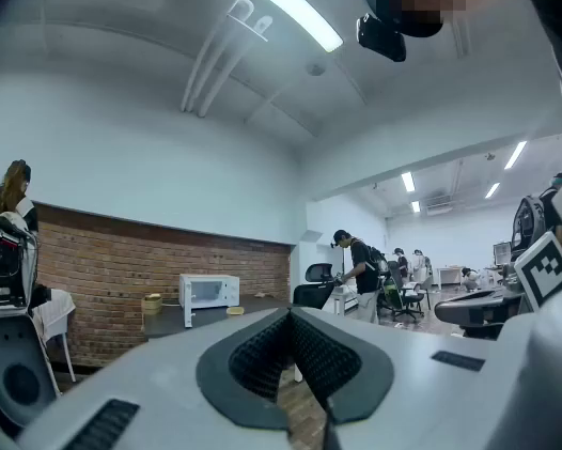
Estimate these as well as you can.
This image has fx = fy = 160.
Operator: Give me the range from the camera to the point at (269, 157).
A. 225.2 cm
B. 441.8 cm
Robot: A.
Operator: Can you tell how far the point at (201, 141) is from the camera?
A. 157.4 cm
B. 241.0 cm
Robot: A.
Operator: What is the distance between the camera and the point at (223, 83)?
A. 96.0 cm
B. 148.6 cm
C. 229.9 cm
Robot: B.
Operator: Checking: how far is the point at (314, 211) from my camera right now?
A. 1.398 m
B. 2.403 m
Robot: B.
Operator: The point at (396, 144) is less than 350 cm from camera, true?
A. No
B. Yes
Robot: B.
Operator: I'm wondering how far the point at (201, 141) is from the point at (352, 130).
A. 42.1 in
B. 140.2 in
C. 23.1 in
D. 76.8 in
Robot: D.
